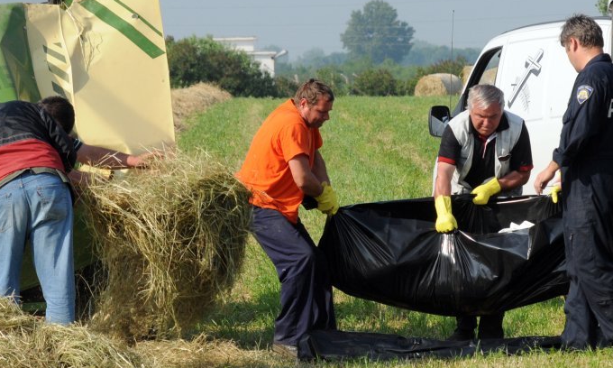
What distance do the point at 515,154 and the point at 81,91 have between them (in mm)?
2930

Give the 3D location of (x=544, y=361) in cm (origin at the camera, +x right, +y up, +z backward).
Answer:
(137, -102, -1205)

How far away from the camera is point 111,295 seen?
12606 mm

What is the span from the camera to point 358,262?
1373cm

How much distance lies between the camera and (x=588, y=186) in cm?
1204

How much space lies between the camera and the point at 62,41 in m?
13.7

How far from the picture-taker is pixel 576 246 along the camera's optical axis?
39.9 ft

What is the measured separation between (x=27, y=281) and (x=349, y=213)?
2.20 metres

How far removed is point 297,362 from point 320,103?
1.61 metres

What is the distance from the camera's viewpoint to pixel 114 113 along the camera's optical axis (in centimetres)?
1366

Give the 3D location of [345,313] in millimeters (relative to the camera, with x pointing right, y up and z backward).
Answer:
(301, -993, -16078)

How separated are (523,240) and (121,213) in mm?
2739

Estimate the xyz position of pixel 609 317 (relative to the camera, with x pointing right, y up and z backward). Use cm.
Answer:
(175, -77, -1210)

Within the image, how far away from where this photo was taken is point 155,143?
13686 mm

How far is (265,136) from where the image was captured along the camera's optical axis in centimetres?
1333

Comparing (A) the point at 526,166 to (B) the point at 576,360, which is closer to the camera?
(B) the point at 576,360

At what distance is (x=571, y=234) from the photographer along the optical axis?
1219 centimetres

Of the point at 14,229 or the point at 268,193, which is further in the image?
the point at 268,193

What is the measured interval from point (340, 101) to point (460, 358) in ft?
182

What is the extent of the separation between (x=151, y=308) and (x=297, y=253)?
113cm
